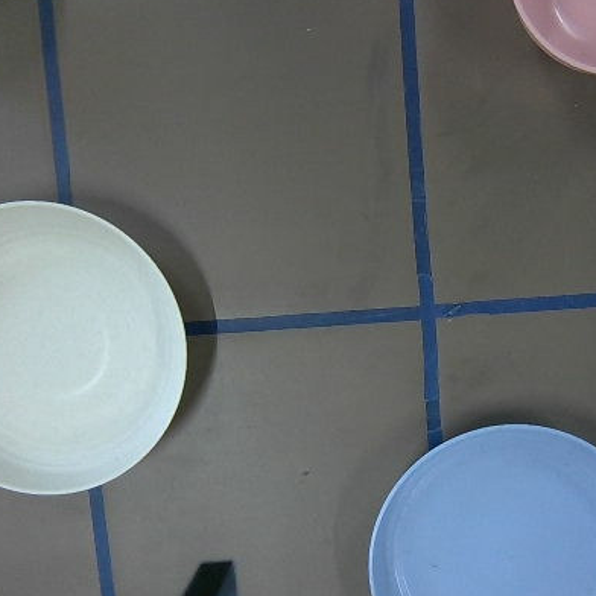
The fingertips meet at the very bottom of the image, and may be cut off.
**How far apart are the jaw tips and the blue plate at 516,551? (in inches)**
15

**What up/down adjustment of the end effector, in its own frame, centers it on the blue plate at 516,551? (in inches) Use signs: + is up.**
-6

